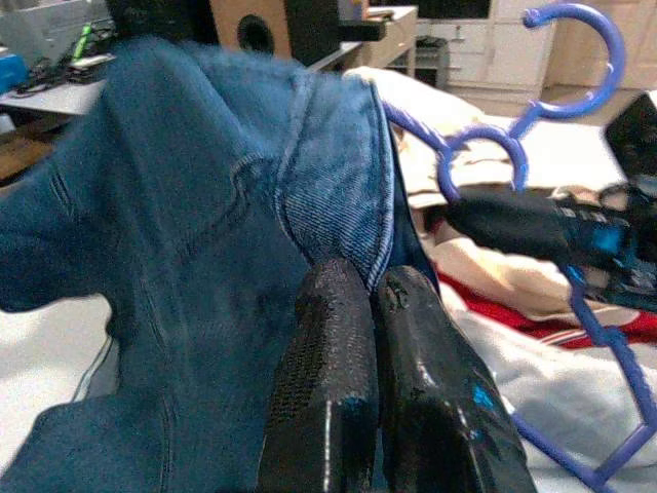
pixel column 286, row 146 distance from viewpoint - 12.9 centimetres.
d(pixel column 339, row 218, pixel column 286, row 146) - 3.3 centimetres.
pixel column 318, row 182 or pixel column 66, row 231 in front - Pixel column 318, row 182.
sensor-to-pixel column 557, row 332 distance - 36.0 centimetres.
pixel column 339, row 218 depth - 11.4 centimetres.
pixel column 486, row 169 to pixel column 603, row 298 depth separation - 25.0 centimetres.
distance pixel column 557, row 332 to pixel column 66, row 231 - 37.0 centimetres.
